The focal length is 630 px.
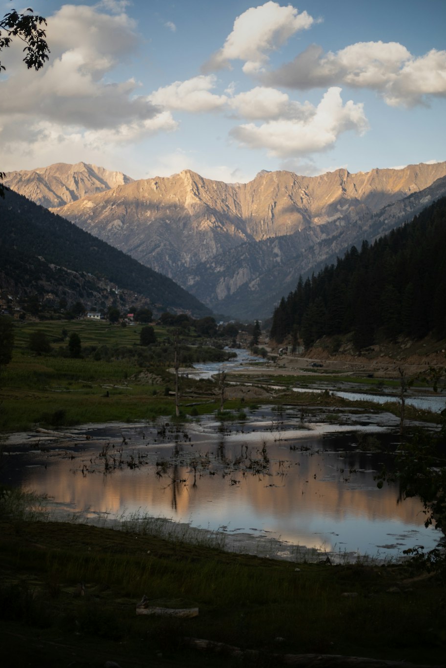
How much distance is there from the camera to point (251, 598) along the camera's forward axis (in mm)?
18624

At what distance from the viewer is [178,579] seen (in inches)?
797

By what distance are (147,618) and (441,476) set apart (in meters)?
7.96

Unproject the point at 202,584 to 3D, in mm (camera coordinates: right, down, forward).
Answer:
(-642, 7760, 19454)

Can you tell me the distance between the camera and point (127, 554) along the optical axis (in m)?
23.0

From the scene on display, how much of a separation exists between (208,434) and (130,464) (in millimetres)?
18508

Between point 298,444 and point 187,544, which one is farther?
point 298,444

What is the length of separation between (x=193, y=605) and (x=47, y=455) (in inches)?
1309

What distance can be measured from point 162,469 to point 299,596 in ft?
85.3

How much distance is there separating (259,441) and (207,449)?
734 cm

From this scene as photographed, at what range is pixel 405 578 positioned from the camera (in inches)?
885

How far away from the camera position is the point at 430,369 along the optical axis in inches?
638

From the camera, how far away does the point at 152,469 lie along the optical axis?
4413cm

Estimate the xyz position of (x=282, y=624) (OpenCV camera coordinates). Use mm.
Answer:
(1456, 7152, 15491)

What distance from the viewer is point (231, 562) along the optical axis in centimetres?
2339

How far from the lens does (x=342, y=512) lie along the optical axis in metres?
34.9

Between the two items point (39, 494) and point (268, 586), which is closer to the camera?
point (268, 586)

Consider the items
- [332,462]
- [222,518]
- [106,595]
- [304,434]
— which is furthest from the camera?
[304,434]

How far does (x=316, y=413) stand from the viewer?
7946cm

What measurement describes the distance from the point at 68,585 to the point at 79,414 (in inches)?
1993

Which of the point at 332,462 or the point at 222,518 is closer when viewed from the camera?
the point at 222,518

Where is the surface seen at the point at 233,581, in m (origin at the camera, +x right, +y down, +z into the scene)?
(0.35, 7.84, 19.89)

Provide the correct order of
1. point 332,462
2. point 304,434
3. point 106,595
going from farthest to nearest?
point 304,434, point 332,462, point 106,595
